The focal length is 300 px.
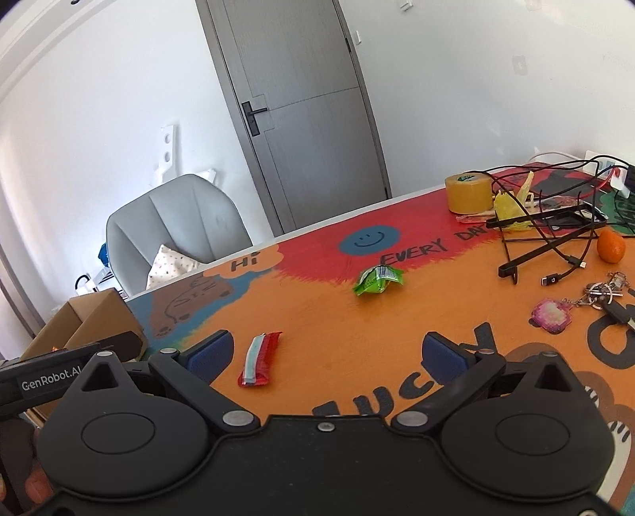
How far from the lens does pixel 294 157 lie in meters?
1.79

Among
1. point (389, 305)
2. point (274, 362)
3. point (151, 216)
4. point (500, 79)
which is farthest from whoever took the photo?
point (151, 216)

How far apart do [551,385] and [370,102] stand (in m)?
1.96

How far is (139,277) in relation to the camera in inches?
30.14

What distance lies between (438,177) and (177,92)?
158.7cm

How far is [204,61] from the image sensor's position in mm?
1393

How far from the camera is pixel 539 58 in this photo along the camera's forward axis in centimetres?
43.6

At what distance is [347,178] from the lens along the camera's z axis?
1.91m

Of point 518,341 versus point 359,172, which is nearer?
point 518,341

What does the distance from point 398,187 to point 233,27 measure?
149.6 centimetres

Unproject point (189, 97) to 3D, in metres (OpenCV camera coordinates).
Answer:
(-0.835, -1.009, 1.474)

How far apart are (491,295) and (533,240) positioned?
127mm

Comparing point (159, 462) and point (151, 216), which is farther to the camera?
point (151, 216)

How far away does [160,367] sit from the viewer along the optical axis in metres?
0.07

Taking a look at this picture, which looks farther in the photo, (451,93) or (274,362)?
(451,93)

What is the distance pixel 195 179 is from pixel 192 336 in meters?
0.72

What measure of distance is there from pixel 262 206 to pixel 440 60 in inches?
54.60

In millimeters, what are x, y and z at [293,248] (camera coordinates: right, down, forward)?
(-55, -22, 492)

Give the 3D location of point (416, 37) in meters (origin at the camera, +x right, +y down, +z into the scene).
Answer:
(0.357, -0.886, 0.887)

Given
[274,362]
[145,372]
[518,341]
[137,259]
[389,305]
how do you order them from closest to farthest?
[145,372]
[518,341]
[274,362]
[389,305]
[137,259]

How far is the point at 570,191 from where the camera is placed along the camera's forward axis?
0.37 m

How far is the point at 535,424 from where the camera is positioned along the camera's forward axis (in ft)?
0.15

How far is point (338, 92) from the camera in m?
1.65
